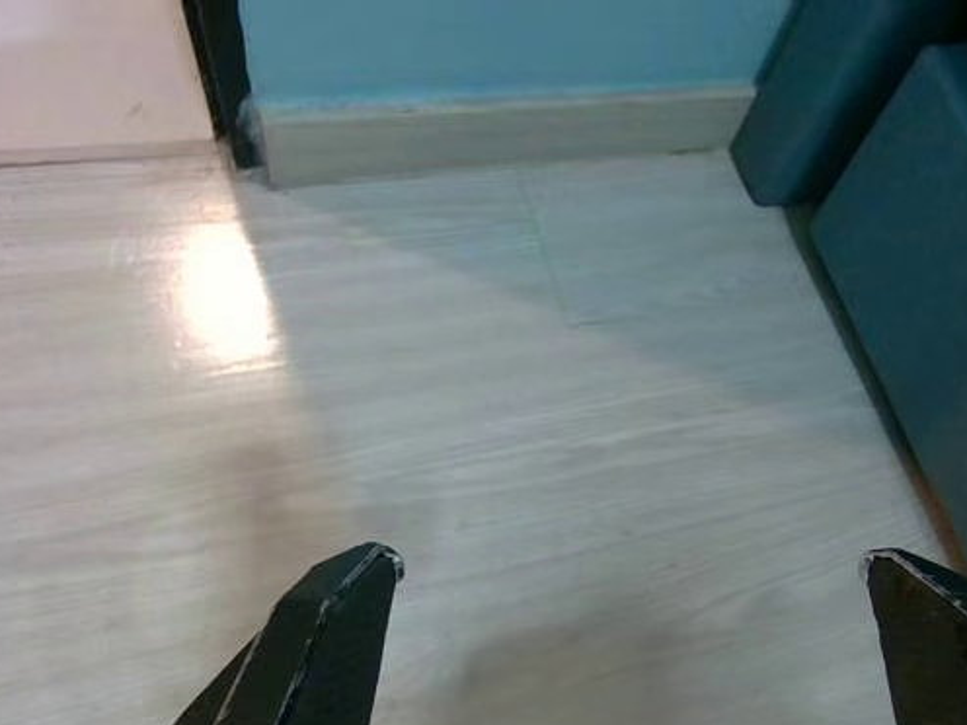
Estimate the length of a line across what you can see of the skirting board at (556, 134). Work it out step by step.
Actual size ≈ 45.3 cm
Endpoints: (264, 146), (738, 127)
Size in pixels = sqrt((738 - 264)^2 + (146 - 127)^2) = 474 px
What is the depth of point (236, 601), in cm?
53.5
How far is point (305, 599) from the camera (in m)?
0.086
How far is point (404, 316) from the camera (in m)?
0.665
